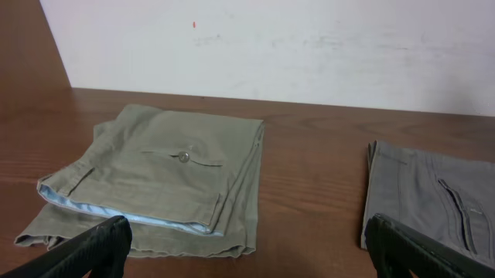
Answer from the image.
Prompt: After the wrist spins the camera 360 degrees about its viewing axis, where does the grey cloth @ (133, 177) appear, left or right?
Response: Left

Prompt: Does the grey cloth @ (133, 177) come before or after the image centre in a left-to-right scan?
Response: Before

